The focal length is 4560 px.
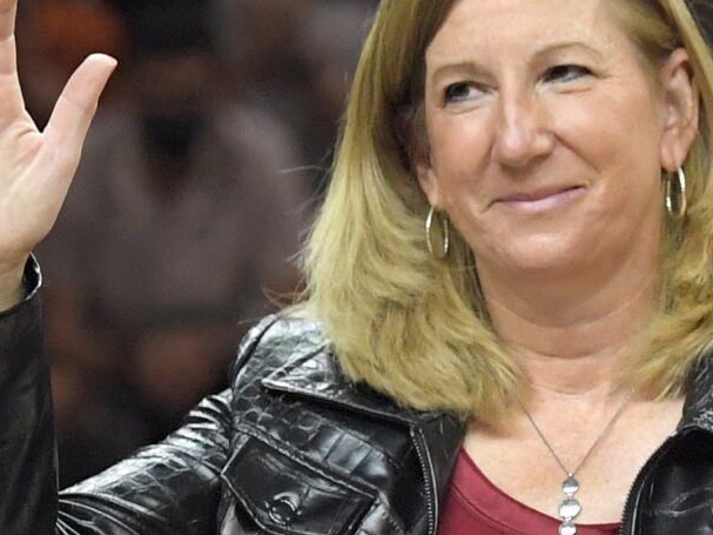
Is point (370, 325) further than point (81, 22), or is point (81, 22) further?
point (81, 22)

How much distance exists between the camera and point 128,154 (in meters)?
11.4

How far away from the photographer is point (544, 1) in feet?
15.8

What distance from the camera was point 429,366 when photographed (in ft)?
16.0

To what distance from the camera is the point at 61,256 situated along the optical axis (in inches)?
446

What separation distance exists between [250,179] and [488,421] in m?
6.49

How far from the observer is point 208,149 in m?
11.4

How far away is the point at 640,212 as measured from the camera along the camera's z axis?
16.2 feet

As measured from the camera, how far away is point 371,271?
511 cm

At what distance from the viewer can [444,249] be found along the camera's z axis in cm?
514

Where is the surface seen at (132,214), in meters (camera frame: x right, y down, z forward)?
(-0.56, -0.13, 11.32)

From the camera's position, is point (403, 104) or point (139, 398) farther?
point (139, 398)

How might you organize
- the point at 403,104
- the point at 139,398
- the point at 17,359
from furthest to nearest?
the point at 139,398 → the point at 403,104 → the point at 17,359

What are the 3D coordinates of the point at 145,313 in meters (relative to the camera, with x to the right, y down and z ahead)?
(-0.51, 0.11, 11.10)

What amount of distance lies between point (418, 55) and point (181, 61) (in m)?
6.39

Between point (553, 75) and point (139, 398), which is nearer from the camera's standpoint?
point (553, 75)

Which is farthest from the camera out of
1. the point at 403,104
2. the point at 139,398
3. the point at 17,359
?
the point at 139,398

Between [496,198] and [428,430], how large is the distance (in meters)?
0.25

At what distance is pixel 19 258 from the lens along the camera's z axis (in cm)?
424

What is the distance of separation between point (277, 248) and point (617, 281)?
6.16 metres

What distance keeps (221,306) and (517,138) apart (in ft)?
21.2

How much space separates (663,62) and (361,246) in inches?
16.3

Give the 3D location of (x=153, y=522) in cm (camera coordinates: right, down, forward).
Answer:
(-21, 26, 467)
